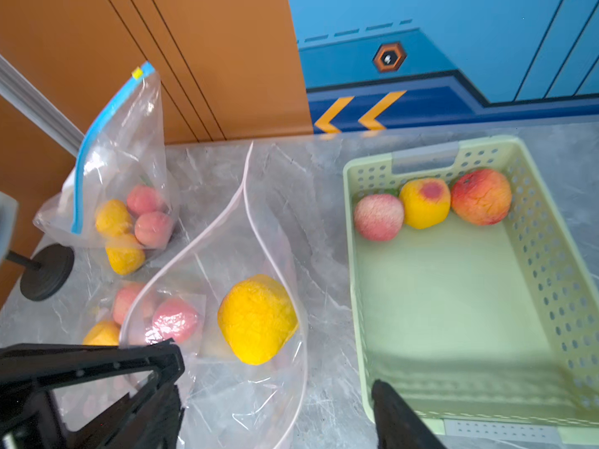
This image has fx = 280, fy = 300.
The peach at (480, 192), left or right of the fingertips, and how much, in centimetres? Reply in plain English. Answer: Measured left/right from the fingertips, the peach at (480, 192) sits 25 centimetres right.
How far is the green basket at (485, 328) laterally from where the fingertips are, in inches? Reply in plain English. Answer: Seen from the wrist camera, the green basket at (485, 328) is offset from the fingertips by 10 inches right.
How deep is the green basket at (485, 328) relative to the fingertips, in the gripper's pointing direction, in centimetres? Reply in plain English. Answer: To be level with the green basket at (485, 328), the gripper must still advance 19 centimetres.
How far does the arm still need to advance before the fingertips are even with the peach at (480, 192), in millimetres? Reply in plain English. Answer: Measured along the approach axis, the fingertips are short of the peach at (480, 192) by 273 millimetres.
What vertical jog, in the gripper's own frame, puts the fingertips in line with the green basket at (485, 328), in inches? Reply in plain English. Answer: The TCP, moving up or down in the end effector's frame to center on the green basket at (485, 328), needs to go 6 inches down.
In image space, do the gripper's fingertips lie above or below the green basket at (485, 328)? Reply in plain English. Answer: In the frame, the gripper's fingertips are below the green basket at (485, 328).
